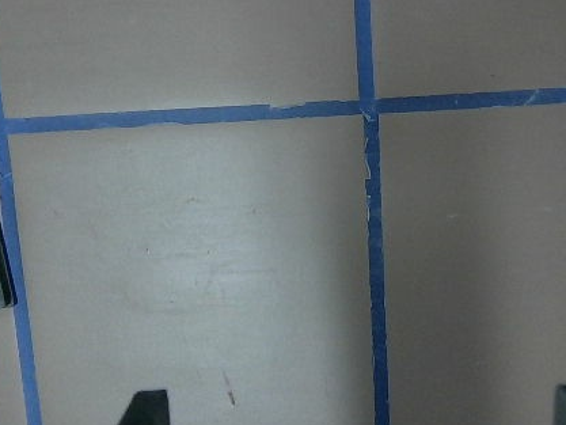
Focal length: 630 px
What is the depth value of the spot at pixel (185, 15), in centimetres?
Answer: 39.3
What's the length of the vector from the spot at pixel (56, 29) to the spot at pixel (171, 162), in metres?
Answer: 0.110
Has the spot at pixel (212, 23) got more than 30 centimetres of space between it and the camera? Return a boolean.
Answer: true
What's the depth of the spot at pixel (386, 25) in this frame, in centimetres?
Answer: 38.8
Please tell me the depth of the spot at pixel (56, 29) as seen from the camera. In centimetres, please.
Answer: 39.9
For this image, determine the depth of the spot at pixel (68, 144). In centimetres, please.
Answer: 41.4
